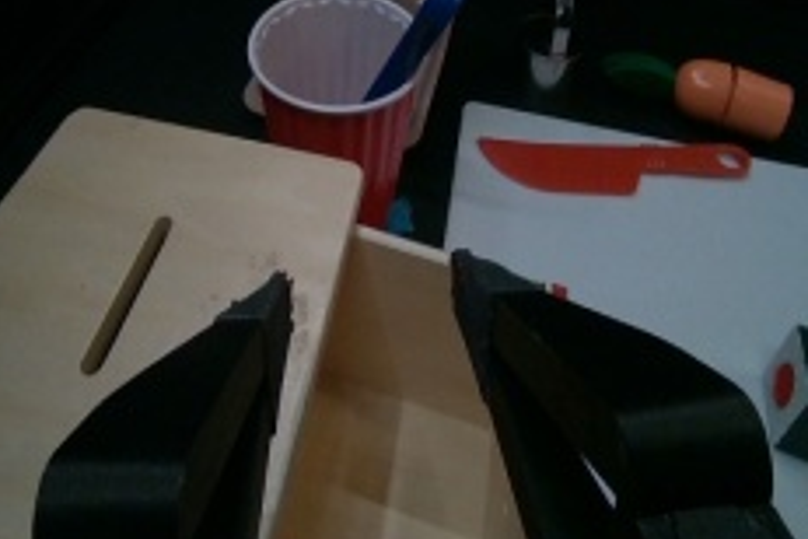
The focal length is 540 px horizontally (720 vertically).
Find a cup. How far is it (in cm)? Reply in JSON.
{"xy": [316, 54], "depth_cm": 32.3}
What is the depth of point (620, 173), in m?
0.366
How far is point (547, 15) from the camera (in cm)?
41.1
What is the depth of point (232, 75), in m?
0.439
